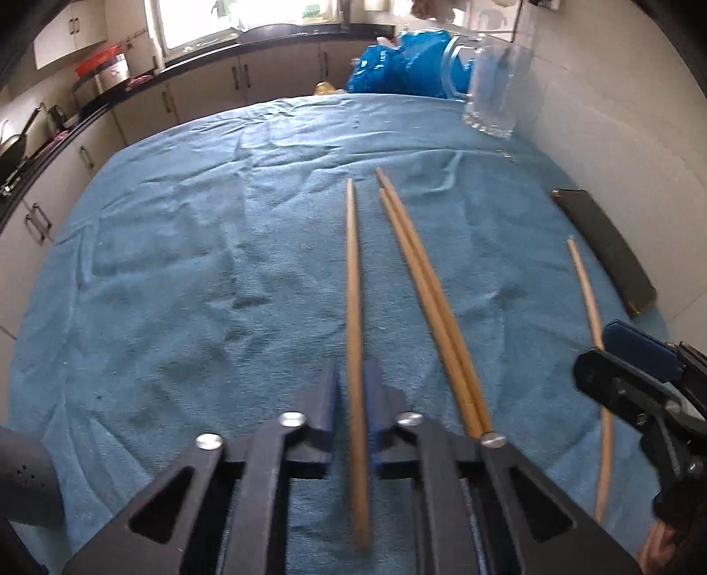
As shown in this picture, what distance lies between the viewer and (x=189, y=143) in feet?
0.883

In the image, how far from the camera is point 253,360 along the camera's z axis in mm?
130

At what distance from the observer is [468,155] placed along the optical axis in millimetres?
248

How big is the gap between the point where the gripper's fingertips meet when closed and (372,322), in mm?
27

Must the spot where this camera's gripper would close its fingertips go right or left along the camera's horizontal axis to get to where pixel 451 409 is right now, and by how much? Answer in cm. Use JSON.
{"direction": "right", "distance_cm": 5.0}

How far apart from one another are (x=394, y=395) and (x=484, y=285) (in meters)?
0.104

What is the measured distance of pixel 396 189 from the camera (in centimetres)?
20.5

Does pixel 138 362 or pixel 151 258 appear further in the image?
pixel 151 258

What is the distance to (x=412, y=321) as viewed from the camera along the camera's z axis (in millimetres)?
144

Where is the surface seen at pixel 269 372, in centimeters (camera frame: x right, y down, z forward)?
(-4.0, 3.8, 12.7)

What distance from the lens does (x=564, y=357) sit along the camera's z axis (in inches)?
5.15

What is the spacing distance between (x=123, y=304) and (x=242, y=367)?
112 millimetres

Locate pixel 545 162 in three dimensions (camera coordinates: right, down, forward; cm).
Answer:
(26.9, -18.4, 26.9)

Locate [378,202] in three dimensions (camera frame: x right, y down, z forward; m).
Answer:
(0.021, -0.070, 0.195)

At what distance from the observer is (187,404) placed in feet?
0.375

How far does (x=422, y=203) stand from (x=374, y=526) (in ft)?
0.692

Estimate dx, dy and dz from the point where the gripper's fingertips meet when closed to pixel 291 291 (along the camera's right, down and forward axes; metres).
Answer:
(-0.034, -0.037, 0.022)

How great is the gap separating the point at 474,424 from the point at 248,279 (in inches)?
5.82

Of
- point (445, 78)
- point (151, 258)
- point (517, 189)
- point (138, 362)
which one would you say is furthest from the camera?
point (445, 78)

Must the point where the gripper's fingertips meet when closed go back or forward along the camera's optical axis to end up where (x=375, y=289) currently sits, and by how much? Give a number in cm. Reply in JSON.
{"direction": "forward", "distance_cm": 2.4}

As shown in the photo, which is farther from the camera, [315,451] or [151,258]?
[151,258]

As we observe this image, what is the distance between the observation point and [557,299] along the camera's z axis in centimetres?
15.4

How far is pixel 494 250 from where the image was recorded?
0.175 metres

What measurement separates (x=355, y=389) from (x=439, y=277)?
0.085m

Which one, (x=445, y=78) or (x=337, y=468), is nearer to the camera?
(x=337, y=468)

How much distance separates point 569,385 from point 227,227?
0.843ft

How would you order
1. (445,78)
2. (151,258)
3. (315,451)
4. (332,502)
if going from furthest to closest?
1. (445,78)
2. (151,258)
3. (332,502)
4. (315,451)
